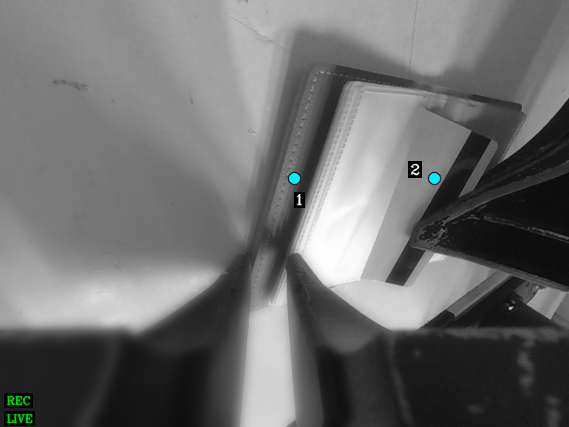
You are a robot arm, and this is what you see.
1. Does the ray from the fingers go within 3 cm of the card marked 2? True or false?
false
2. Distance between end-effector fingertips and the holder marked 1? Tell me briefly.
The distance from the fingertips to the holder marked 1 is 3.5 cm.
